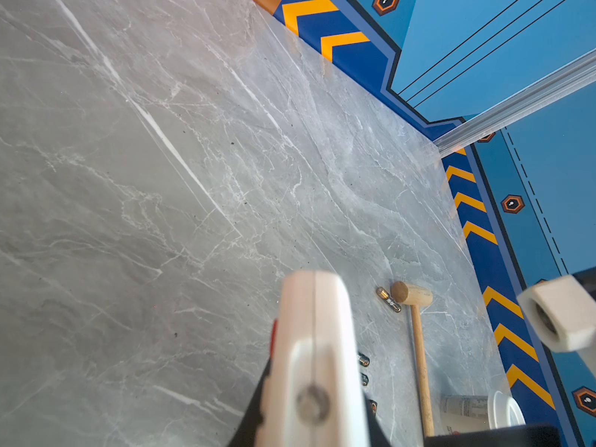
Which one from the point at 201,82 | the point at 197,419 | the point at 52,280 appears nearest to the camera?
the point at 52,280

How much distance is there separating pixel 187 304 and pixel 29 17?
0.22 m

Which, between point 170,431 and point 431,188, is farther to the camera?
point 431,188

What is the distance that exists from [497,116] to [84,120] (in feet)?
2.70

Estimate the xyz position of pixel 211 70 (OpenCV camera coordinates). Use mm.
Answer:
(-90, -150, 264)

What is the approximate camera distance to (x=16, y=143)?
0.15 metres

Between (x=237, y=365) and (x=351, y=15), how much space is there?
1.624ft

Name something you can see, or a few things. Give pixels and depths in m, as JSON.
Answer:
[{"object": "wooden mallet", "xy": [412, 294], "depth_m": 0.331}]

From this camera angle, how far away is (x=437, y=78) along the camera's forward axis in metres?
0.54

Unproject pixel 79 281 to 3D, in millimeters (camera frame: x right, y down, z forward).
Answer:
(-129, 32, 155)

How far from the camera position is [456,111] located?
0.64 meters

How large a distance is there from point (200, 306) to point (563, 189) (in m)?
0.76

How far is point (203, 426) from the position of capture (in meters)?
0.17

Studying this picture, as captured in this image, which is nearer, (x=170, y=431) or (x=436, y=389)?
(x=170, y=431)

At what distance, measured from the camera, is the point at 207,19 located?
28.2 cm

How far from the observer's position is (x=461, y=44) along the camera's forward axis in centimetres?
46.9

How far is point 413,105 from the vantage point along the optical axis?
23.93 inches

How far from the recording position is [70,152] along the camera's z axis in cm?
17.1
